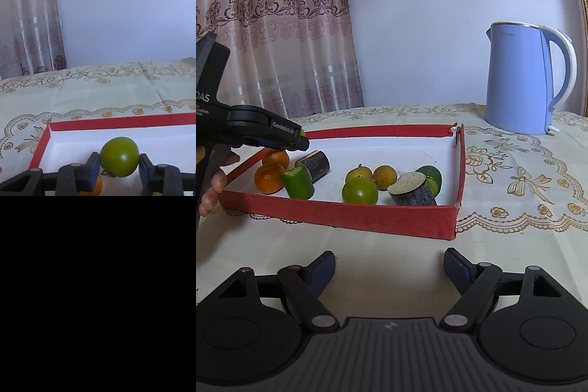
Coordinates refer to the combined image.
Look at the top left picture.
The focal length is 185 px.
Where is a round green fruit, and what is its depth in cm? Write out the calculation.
Position in the image: (120, 159)
Edges: (119, 136), (119, 177)
Apparent size = 177 - 136 = 41 px
Physical size ≈ 3.3 cm
Depth = focal length × physical size / apparent size = 185 × 3.3 / 41 = 14.9 cm
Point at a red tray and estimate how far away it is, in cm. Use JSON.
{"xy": [150, 118], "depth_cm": 24.4}
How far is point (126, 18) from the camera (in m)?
0.962
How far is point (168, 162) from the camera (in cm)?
21.6
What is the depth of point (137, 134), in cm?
24.9
